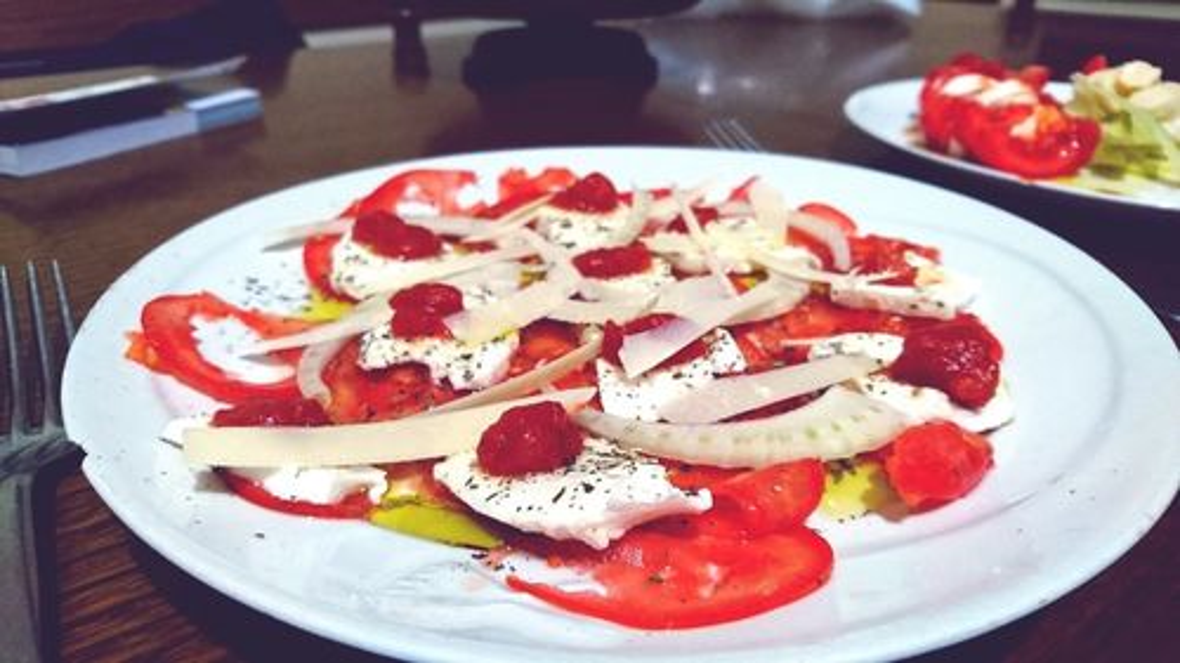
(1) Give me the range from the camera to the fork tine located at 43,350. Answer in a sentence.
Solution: The fork tine located at 43,350 is at a depth of 0.372 meters.
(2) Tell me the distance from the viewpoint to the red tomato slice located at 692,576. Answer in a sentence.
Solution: From the viewpoint of this photo, the red tomato slice located at 692,576 is 0.297 meters away.
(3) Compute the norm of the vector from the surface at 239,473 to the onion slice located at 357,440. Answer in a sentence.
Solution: Measured in 3D, the distance from the surface at 239,473 to the onion slice located at 357,440 is 0.026 meters.
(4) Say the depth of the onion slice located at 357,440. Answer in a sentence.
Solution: The onion slice located at 357,440 is at a depth of 0.331 meters.
